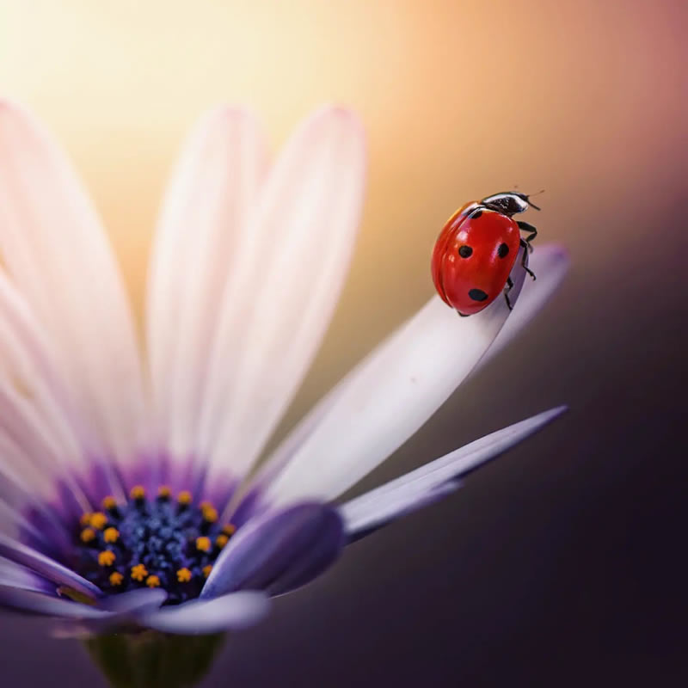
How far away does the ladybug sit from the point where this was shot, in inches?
roughly 3.5 inches
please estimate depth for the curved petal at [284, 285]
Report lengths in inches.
roughly 3.9 inches
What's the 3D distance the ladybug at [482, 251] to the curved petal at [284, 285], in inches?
roughly 0.6 inches
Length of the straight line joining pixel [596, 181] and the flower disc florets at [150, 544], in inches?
roughly 2.0 inches
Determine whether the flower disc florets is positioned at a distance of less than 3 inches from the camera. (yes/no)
no
